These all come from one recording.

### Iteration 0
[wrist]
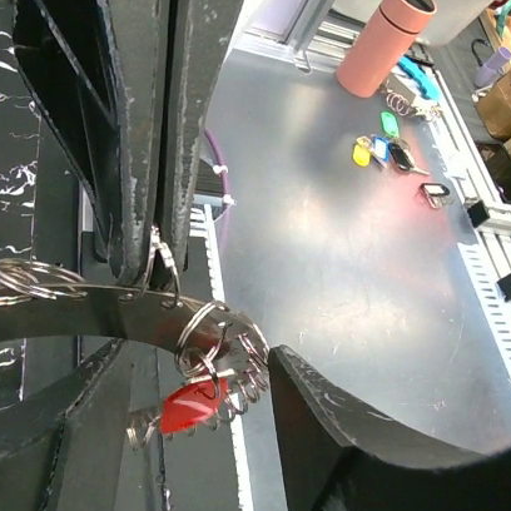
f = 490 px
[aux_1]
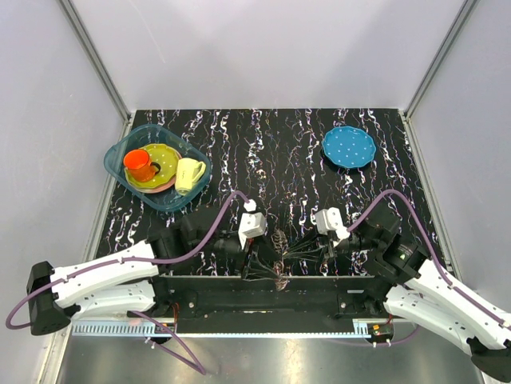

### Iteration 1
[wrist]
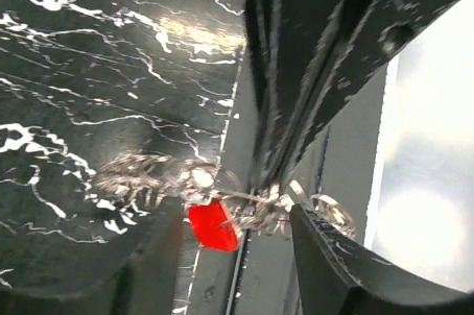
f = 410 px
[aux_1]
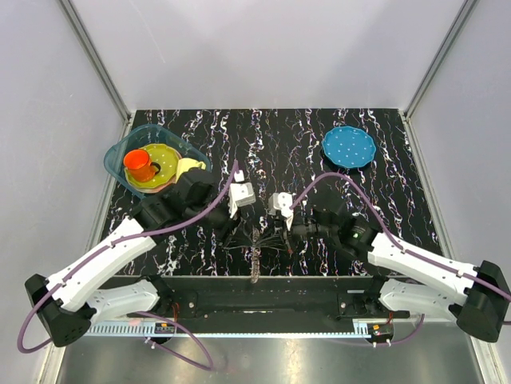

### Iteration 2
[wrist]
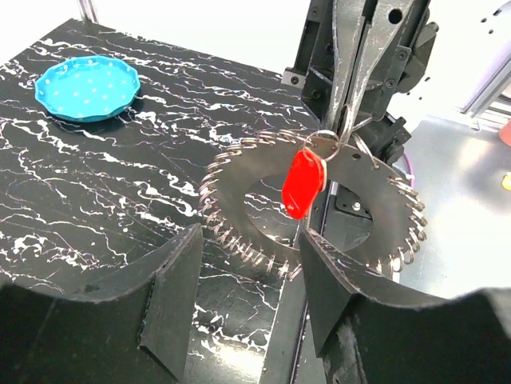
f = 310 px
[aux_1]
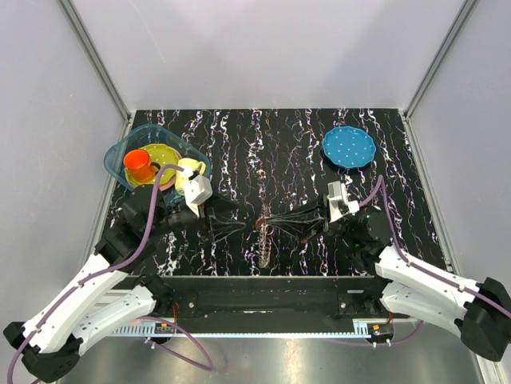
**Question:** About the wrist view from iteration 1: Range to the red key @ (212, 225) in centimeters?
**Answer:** Looks like 18.0 cm.

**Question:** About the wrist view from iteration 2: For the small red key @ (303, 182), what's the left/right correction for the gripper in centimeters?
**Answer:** About 2.4 cm to the right, I think.

